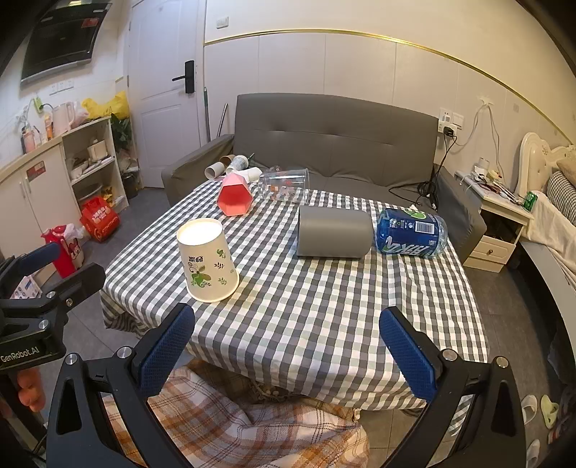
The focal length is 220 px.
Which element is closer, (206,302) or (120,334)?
(206,302)

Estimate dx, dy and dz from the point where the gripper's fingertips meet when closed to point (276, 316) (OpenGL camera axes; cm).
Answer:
(-1.5, -4.7, -11.0)

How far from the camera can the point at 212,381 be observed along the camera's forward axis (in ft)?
0.981

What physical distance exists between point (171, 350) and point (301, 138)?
1.220 metres

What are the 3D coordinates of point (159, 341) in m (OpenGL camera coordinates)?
(-0.050, -0.039, -0.069)

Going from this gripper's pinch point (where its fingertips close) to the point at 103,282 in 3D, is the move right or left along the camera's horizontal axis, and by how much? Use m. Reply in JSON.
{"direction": "left", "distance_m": 0.130}

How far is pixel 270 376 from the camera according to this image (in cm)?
20.7

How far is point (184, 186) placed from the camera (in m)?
0.948

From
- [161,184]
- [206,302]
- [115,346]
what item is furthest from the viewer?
[161,184]

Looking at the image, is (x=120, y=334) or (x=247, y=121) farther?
(x=247, y=121)

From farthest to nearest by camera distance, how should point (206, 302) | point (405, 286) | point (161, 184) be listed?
point (161, 184)
point (405, 286)
point (206, 302)

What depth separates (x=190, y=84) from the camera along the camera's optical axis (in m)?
1.141

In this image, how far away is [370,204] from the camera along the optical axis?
0.460 meters

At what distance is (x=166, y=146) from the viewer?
1.493 meters

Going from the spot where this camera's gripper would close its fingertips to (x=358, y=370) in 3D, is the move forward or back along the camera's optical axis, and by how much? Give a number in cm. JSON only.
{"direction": "forward", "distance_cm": 5.5}

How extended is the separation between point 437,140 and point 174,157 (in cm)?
186.2

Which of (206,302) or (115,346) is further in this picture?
(115,346)

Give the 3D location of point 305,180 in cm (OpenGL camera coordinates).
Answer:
(3.4, 11.8, -41.8)

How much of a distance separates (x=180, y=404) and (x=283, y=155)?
1213mm

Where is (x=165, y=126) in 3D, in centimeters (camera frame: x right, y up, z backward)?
(-97.7, 91.1, -139.2)

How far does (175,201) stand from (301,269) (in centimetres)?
88.0

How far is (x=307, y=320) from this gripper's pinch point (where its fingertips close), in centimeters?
12.0

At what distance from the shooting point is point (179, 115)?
131.5 cm

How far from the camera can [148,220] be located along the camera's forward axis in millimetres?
1359

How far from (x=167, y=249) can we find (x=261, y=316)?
20.3 centimetres

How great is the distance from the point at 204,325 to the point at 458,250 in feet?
2.990

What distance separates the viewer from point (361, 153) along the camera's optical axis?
1073 millimetres
